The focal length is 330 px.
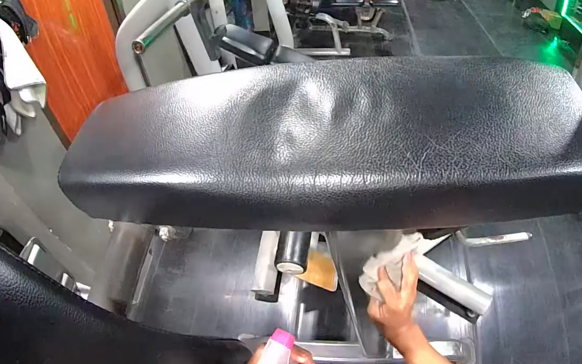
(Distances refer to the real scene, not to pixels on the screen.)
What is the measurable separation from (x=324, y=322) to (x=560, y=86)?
154.3 centimetres

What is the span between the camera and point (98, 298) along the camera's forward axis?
0.275m

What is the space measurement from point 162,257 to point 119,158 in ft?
5.677

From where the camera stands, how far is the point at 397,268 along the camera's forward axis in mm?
407

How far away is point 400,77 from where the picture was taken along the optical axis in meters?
0.253

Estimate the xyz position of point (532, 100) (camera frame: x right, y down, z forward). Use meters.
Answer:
(0.195, -0.063, 0.204)

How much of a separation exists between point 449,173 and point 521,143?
6.3 centimetres

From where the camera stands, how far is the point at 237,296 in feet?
5.229

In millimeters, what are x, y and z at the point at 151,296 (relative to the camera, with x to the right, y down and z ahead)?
(-793, 645, 1623)

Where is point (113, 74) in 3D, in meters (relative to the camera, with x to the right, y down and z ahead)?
(-0.937, -0.520, 1.429)

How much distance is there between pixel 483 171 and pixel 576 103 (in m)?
0.127

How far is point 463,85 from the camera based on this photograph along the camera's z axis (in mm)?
230

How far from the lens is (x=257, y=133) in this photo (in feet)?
0.842

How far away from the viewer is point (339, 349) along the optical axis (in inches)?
43.74

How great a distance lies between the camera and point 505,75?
22.5cm

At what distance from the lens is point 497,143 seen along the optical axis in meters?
0.195
